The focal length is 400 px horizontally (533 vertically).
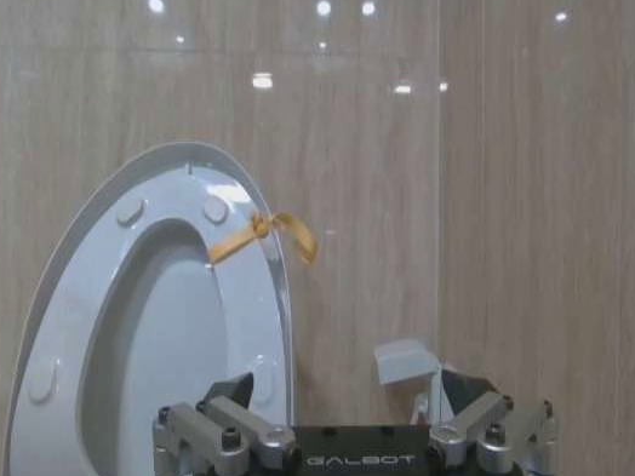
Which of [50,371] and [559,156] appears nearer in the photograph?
[559,156]

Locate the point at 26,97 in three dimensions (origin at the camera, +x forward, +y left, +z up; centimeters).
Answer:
(90.8, 64.8, 23.4)

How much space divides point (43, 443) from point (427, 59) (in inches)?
33.90

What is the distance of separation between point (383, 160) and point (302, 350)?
0.362 metres

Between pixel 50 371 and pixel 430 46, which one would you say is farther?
pixel 430 46

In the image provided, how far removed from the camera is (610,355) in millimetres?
328

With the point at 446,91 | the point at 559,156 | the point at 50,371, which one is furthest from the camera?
the point at 446,91

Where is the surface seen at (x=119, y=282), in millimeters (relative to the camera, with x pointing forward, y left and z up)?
(588, 292, -50)

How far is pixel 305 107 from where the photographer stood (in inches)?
34.66

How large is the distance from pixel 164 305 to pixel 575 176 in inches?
22.06

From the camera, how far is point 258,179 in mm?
879

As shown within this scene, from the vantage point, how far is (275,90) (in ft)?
2.896

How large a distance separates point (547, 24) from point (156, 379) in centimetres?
63.4

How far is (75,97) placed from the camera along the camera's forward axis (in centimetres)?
90.1

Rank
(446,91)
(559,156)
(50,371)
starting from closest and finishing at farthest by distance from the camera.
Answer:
(559,156)
(50,371)
(446,91)

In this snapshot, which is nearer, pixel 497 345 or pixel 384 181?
pixel 497 345

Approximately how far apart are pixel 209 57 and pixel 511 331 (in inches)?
29.06

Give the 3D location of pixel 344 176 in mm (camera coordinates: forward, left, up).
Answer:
(875, -61, 103)

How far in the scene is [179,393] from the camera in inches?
23.07

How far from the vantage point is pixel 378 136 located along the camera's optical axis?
34.42 inches

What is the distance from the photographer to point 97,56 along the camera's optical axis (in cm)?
90.2

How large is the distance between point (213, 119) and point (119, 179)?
29.2 centimetres

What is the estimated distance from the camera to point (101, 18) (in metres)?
0.906
